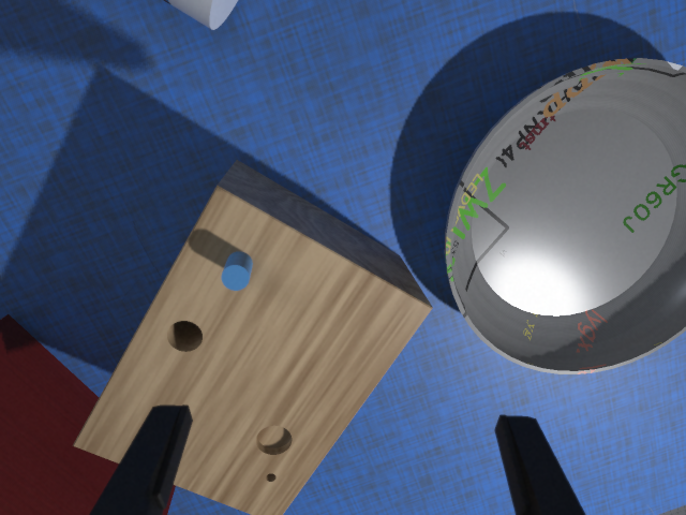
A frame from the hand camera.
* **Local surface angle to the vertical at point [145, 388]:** 90 degrees
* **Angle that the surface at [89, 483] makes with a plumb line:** 0 degrees
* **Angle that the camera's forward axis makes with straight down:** 20 degrees
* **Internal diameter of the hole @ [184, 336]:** 13mm
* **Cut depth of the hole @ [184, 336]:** 19mm
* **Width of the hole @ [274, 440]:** 14mm
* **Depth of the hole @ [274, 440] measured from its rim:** 4mm
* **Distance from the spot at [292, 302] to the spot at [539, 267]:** 136mm
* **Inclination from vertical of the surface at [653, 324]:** 32 degrees
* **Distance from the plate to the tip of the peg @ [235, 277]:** 14mm
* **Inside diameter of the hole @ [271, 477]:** 4mm
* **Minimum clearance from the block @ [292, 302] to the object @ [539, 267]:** 15mm
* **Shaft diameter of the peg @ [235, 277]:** 9mm
